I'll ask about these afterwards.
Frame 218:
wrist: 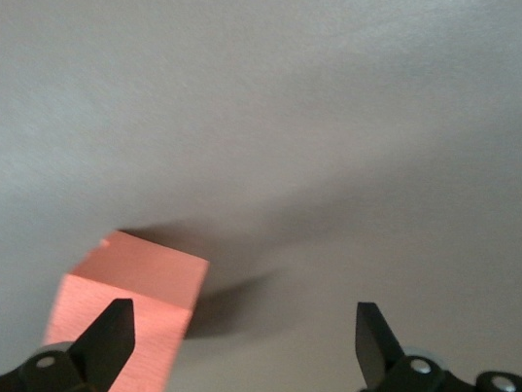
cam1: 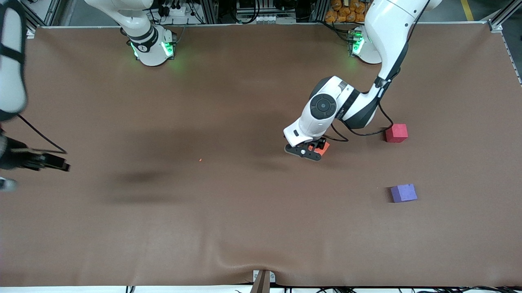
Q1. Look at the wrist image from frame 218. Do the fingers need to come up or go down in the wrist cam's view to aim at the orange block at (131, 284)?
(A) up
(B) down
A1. (A)

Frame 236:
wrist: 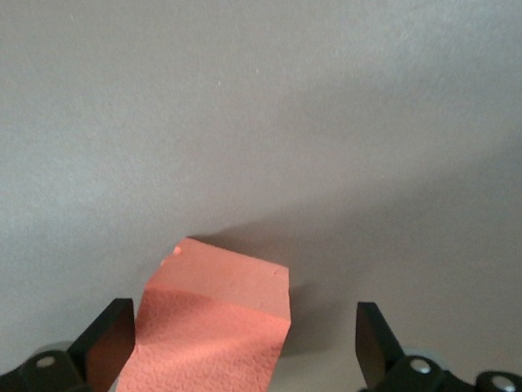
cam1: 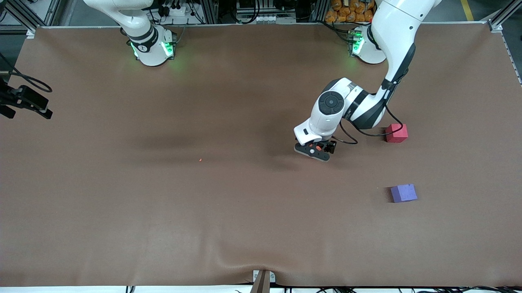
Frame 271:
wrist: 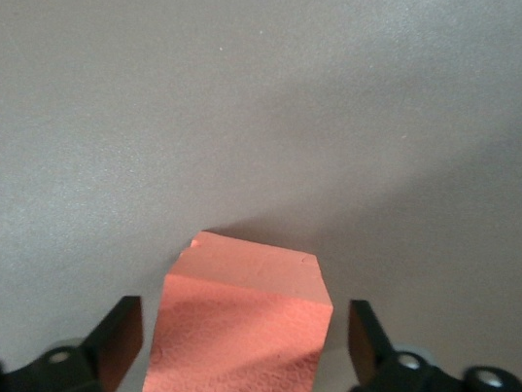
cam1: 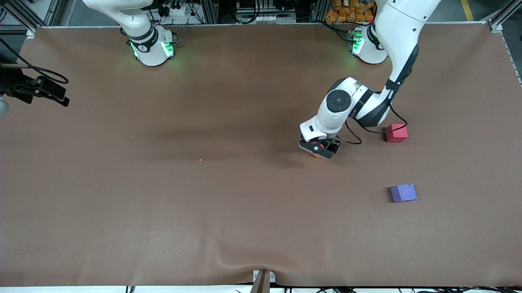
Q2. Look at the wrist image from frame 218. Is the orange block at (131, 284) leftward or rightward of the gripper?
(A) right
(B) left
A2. (B)

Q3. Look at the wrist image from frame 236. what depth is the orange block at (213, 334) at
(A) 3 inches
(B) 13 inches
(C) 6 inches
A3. (C)

